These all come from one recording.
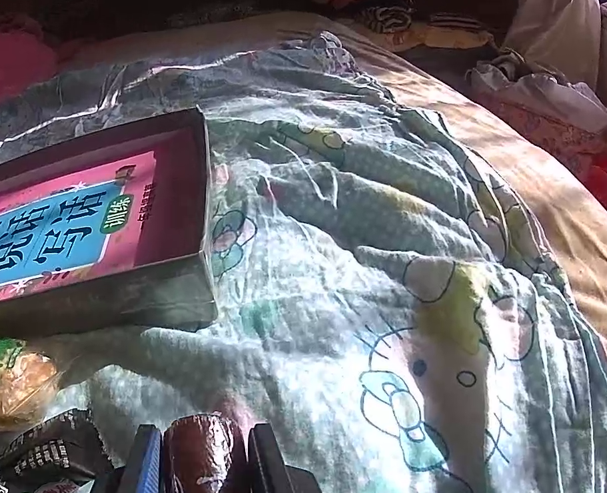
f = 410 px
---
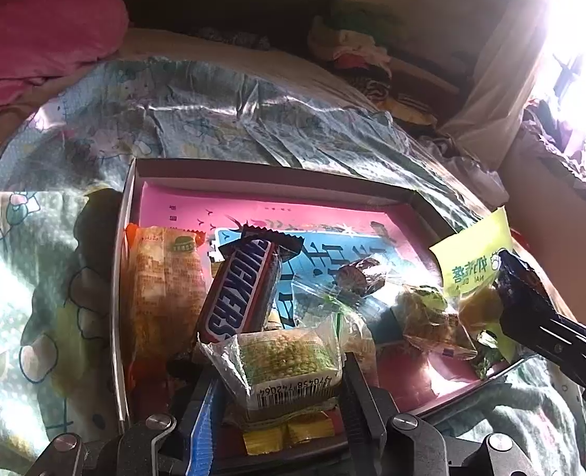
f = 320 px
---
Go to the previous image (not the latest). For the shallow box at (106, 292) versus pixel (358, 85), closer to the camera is the shallow box at (106, 292).
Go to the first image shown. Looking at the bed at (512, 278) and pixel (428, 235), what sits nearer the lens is the bed at (512, 278).
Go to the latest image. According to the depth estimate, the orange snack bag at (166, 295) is 5.8 inches from the camera.
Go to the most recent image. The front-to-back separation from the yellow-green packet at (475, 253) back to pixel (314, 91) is 26.0 inches.
